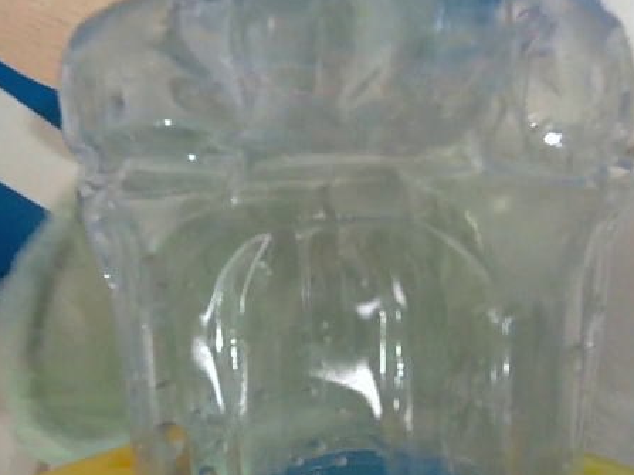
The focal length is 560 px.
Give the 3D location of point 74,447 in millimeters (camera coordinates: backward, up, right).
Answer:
(-267, -100, -115)

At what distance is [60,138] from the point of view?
21.45 inches

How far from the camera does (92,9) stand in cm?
43.1

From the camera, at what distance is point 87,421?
28.6 centimetres

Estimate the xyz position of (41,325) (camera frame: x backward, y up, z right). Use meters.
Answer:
(-0.334, -0.052, -0.161)

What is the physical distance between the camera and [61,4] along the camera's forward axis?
430 millimetres

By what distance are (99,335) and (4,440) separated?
0.589 meters

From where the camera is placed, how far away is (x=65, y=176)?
0.588 meters

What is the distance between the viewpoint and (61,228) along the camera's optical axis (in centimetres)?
36.9

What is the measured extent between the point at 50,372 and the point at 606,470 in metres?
0.306

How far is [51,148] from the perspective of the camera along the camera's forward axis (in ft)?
1.827

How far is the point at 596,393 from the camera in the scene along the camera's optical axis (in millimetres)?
378

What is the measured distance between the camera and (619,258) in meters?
0.422

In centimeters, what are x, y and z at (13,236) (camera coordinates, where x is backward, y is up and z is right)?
(-68.7, 0.1, -36.1)
